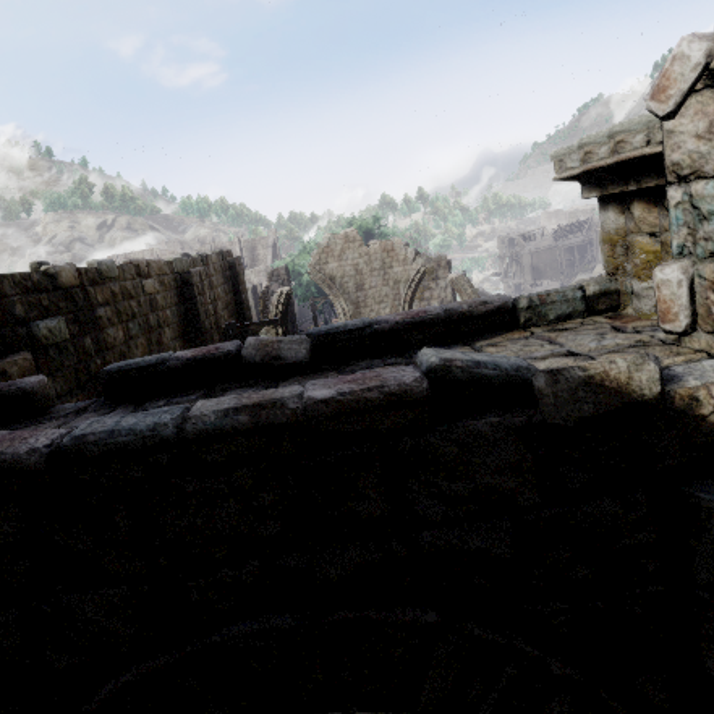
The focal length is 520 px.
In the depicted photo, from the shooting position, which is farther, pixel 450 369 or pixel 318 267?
pixel 318 267

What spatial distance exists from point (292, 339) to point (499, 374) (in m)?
2.00

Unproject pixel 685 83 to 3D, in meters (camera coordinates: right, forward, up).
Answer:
(1.67, 2.59, 1.40)

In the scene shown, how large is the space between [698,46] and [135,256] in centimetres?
6957

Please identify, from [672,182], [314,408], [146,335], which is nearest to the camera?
[314,408]

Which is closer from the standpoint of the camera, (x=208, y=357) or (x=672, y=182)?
(x=672, y=182)

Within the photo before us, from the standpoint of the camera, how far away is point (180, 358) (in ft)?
13.4

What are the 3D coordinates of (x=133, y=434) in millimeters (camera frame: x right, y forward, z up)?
(-1015, 2347, -343)

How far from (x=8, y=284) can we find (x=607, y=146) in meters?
7.64

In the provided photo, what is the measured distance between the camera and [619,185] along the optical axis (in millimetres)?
3621

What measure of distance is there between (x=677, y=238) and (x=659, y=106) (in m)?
0.72

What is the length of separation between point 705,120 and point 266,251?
74.2 metres

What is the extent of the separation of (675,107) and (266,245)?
2917 inches

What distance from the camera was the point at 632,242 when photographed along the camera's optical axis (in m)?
3.84

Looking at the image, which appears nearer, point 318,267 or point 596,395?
point 596,395

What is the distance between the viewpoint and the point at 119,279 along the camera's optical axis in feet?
34.1

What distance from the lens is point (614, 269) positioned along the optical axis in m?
4.19

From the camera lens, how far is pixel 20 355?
710 centimetres

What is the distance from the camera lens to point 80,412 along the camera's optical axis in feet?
13.0

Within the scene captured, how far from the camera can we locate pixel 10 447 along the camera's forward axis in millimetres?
2373

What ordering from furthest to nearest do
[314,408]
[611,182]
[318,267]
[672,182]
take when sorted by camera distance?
[318,267], [611,182], [672,182], [314,408]

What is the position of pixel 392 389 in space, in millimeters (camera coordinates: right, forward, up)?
(157, 2373, -138)

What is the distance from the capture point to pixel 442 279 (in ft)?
112
